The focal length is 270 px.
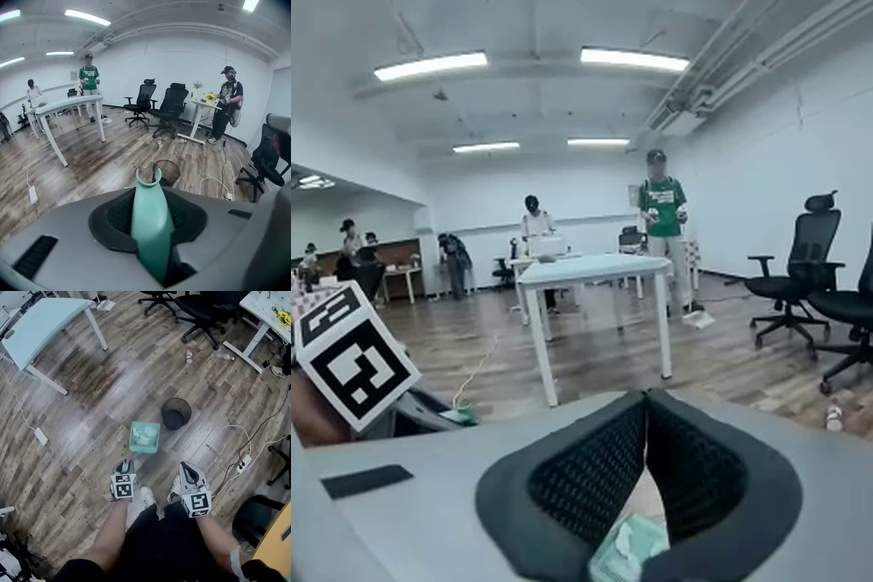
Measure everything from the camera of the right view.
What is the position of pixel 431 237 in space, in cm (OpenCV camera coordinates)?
(-327.9, -107.3, 557.3)

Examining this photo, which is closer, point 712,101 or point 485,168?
point 712,101

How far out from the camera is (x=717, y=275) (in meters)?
4.341

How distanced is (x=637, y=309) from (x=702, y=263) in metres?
2.278

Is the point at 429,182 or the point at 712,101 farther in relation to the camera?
the point at 429,182

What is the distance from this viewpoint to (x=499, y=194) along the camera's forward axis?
18.175 feet

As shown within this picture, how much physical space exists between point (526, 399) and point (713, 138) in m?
4.559

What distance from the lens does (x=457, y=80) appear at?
2939 millimetres

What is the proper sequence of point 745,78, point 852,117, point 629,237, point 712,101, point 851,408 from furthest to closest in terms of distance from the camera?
point 629,237 > point 712,101 > point 745,78 > point 852,117 > point 851,408

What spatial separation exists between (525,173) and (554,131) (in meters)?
1.161

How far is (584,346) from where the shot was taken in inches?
92.61

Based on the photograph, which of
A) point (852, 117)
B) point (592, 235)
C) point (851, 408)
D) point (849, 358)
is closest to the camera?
point (851, 408)

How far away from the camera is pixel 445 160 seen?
17.368 feet

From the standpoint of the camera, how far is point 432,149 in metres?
5.139

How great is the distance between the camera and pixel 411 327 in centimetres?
353.4

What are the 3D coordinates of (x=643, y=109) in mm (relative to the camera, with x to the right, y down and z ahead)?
(995, -3368, 4210)

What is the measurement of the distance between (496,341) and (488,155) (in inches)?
173.05

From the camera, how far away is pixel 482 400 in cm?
167.8

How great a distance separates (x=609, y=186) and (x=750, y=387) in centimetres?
527.2

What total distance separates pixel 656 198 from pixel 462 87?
349.3cm

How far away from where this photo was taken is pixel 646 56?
2.073 metres

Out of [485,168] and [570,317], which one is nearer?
[570,317]

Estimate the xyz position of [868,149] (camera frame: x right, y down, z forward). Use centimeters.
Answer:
(250.9, -125.4, 129.9)
